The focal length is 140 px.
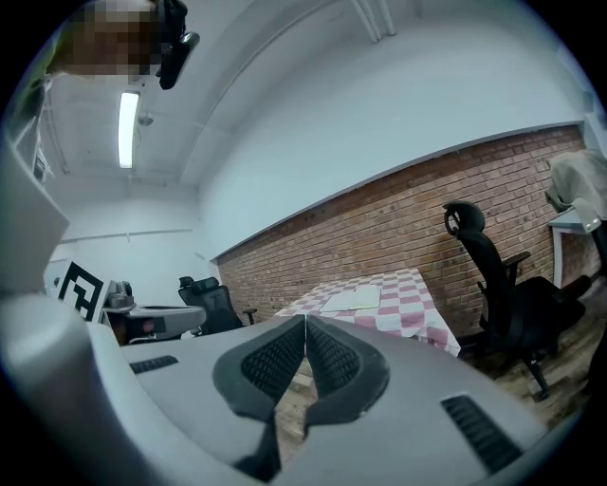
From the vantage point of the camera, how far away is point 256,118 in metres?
1.439

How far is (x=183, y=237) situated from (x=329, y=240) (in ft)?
9.460

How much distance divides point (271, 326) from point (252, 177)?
1772 mm

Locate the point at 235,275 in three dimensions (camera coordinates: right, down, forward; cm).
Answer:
(-116.3, 53.2, 222.2)

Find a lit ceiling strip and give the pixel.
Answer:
[128, 128]

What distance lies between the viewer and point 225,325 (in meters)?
1.384

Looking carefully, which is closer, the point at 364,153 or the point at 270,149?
the point at 364,153

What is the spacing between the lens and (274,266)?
5.379 feet

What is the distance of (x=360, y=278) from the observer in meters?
1.049

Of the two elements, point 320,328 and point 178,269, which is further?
point 178,269

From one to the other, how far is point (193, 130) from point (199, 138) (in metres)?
0.161

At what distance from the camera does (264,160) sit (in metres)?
1.408

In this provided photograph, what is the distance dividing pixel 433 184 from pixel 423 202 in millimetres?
149

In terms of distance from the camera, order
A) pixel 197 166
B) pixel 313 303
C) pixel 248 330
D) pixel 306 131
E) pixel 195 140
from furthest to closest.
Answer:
pixel 197 166, pixel 195 140, pixel 306 131, pixel 313 303, pixel 248 330

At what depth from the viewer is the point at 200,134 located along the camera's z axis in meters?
1.551

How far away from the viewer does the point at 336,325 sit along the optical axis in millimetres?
87

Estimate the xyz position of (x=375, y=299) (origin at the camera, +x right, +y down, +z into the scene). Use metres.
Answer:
(0.328, 0.263, 0.614)

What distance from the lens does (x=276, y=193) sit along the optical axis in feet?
4.411
